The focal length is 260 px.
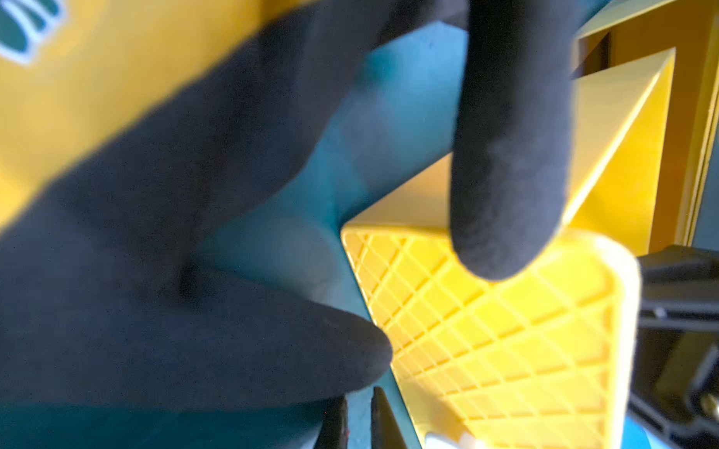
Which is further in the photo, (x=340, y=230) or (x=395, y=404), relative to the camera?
(x=395, y=404)

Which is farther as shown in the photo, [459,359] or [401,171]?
[401,171]

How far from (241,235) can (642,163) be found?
0.27 meters

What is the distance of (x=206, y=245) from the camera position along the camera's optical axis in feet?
0.21

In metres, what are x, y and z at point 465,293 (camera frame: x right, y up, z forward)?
(0.026, -0.016, 0.063)

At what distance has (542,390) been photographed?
6.2 centimetres

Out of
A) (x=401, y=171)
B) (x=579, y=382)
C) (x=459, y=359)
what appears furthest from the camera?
(x=401, y=171)

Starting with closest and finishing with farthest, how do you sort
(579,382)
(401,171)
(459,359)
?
1. (579,382)
2. (459,359)
3. (401,171)

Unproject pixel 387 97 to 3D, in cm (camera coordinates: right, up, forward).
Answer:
(1.0, 4.2, 9.5)

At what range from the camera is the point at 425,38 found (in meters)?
0.10

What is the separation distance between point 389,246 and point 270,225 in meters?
0.03

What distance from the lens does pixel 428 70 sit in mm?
106

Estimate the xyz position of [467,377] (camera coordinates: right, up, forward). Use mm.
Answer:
(33, -44, 77)

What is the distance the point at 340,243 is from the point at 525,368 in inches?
2.35

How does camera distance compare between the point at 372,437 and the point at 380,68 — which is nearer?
the point at 372,437

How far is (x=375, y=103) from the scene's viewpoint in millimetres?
92

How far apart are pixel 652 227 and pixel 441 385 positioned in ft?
0.79

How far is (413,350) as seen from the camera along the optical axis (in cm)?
8.9

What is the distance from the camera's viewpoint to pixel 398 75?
9.7 centimetres

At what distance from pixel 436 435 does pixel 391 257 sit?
8.1 cm

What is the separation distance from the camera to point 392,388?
4.36 inches

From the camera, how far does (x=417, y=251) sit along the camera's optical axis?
6.6 cm

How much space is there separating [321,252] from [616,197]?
0.25 metres
